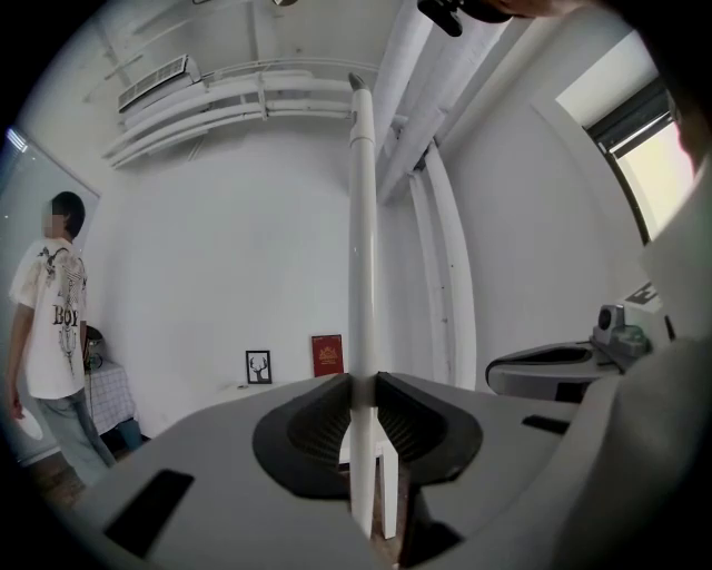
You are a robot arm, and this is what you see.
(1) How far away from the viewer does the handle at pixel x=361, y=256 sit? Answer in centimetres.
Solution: 10.3
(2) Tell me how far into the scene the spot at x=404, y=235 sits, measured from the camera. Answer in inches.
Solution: 47.4
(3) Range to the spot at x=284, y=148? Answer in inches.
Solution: 44.9
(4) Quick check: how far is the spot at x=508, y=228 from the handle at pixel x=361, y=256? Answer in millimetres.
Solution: 840
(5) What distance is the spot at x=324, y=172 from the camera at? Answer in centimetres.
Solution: 116.4
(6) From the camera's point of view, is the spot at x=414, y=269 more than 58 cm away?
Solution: Yes
